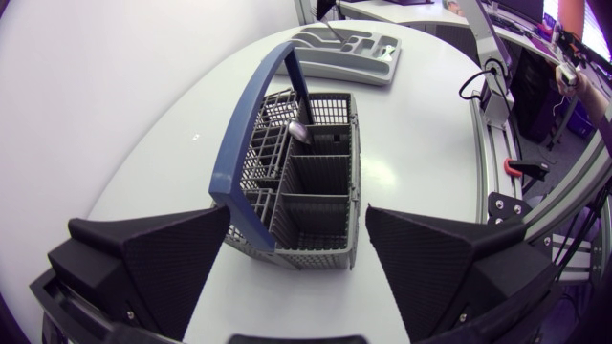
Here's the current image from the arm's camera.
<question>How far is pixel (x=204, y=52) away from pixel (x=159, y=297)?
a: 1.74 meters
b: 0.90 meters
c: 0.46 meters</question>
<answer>b</answer>
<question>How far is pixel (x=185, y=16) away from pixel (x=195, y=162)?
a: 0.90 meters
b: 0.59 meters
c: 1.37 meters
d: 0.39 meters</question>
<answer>b</answer>
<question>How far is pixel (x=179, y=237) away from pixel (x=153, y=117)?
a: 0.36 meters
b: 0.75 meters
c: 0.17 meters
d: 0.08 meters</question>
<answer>b</answer>
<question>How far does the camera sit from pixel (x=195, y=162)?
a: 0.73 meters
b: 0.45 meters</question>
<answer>b</answer>
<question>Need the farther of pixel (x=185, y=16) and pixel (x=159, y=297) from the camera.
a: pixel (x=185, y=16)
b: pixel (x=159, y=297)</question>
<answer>a</answer>
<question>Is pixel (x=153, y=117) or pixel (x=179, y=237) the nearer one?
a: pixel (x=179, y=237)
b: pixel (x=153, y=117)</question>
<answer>a</answer>
